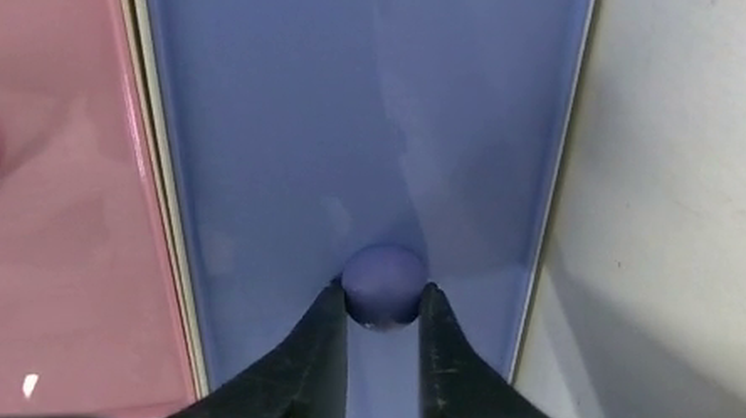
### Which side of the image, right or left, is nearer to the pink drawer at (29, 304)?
left

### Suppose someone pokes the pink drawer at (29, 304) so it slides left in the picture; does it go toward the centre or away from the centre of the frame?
away from the centre

